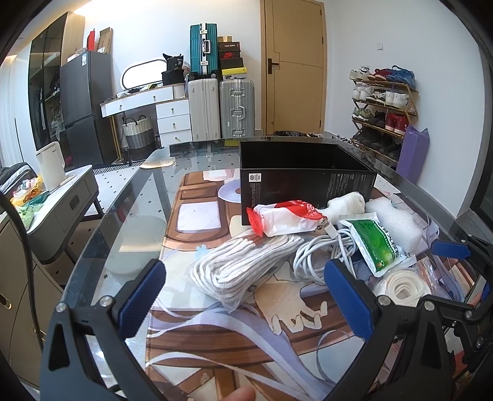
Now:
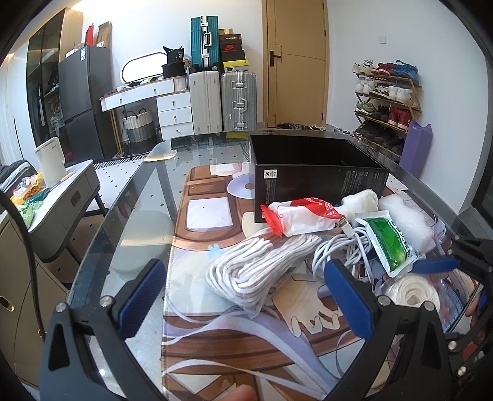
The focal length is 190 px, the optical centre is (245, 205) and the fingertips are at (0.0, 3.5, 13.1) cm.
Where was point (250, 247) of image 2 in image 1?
[234, 247]
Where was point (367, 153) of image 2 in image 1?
[361, 159]
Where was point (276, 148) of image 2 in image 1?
[263, 153]
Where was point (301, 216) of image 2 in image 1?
[283, 217]
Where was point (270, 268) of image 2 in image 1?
[249, 265]
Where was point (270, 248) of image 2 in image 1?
[253, 248]
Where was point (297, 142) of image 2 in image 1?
[285, 147]
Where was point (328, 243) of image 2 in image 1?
[309, 243]
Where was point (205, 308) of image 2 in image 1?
[190, 304]
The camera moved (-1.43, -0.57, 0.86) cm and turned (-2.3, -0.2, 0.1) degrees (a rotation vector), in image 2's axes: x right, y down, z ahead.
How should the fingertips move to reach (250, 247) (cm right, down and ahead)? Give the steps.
Match in image 1: (234, 247)
Lens distortion: small
Corrected for the turn = (234, 247) rotated by (2.3, 0.2, -0.1) degrees = (235, 239)
Disparity in x = 235 - 250 = -15 px
Pixels from centre = 235 - 245 = -10 px
Depth = (focal length * move right - pixels from centre * move ahead) / disparity = (190 * (-1.43) - (-10) * 0.86) / (-15) = (-271.7 - (-8.6)) / (-15) = -263.1 / (-15) = 17.5 cm
Right of the camera = (x - centre x) * depth / focal length = (250 - 245) * 17.5 / 190 = 0.5 cm
Down from the camera = (y - centre y) * depth / focal length = (247 - 205) * 17.5 / 190 = 3.9 cm
From the fingertips = (right, down, depth) - fingertips = (0.5, 3.9, 17.5) - (0.0, 3.5, 13.1) = (0.5, 0.4, 4.4) cm
Would closing now pinch that exact spot? no
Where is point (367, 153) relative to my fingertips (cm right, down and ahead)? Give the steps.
Match in image 1: (361, 159)
Lens distortion: too large to triangulate
Depth ~ 23.1 cm
Right of the camera ~ 18.0 cm
Down from the camera ~ -7.6 cm
From the fingertips = (right, down, depth) - fingertips = (18.0, -7.6, 23.1) - (0.0, 3.5, 13.1) = (18.0, -11.1, 10.0) cm
Would closing now pinch that exact spot? no
